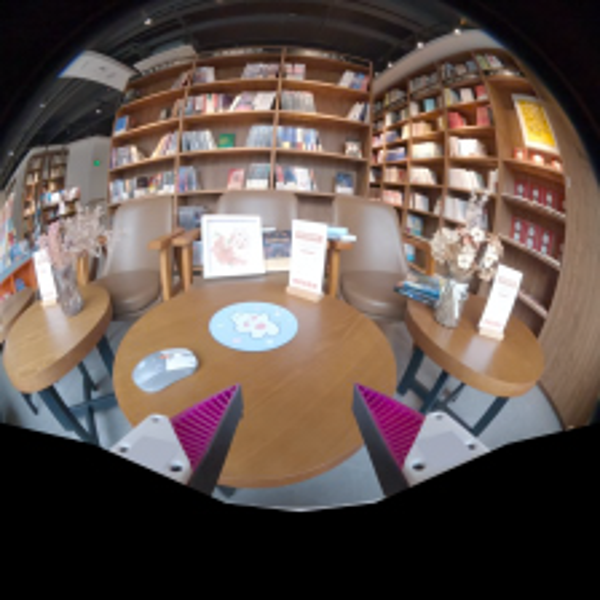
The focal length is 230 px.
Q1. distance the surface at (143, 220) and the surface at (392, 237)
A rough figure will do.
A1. 146 cm.

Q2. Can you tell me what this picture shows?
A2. It shows a bookshop or library-like reading area with round wooden tables, brown chairs and tall bookshelves, seen from behind a gripper with two magenta-lined fingers.

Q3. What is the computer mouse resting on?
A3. The computer mouse is resting on the round wooden table in the middle.

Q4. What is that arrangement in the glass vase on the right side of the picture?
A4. It is a bunch of dried flowers in pale, creamy tones.

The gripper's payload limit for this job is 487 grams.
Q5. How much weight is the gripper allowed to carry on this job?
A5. 487 grams.

